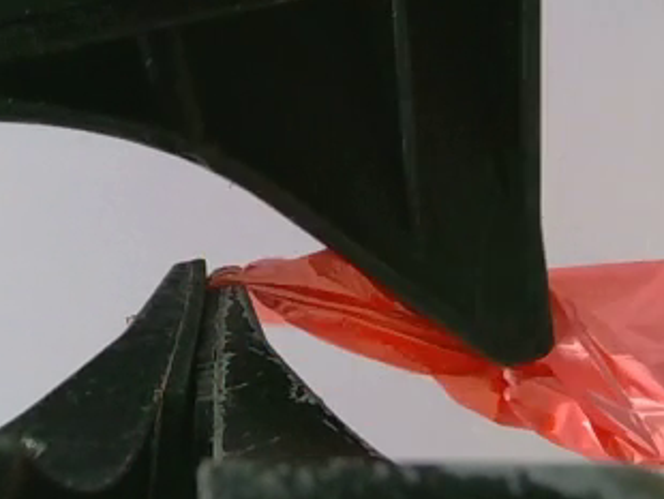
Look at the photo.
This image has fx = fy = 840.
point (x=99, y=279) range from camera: 59.6 centimeters
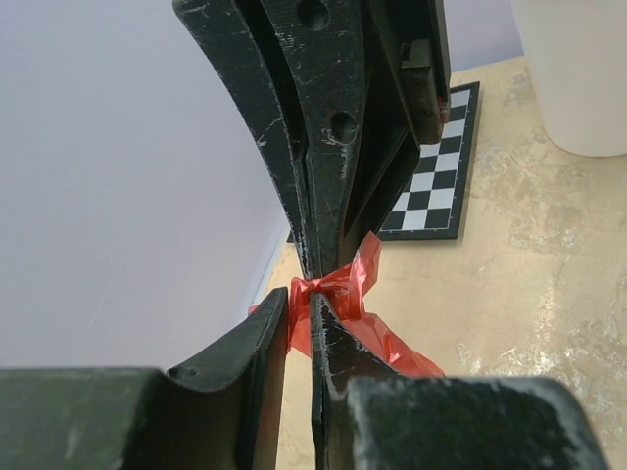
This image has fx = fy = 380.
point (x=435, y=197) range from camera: 58.9 centimeters
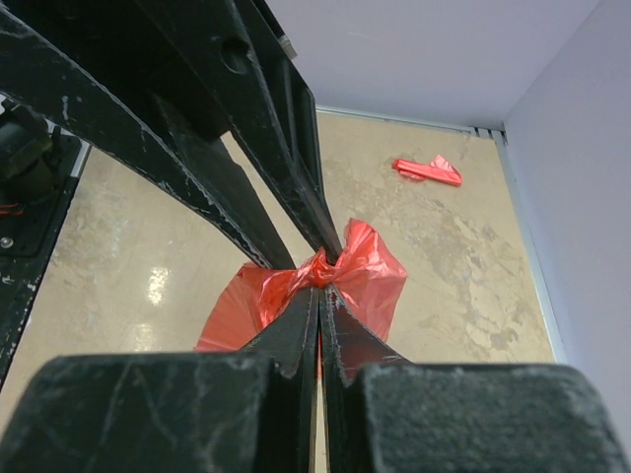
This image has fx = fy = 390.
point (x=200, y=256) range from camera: 53.5 centimeters
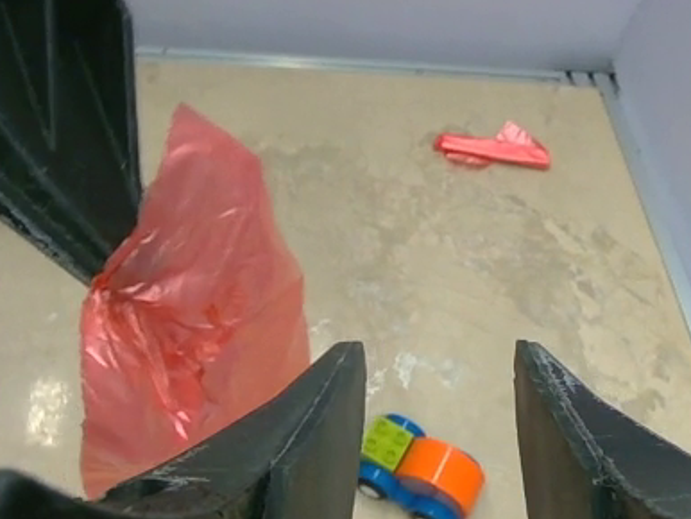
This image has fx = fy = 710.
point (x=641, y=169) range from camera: 75.5 centimeters
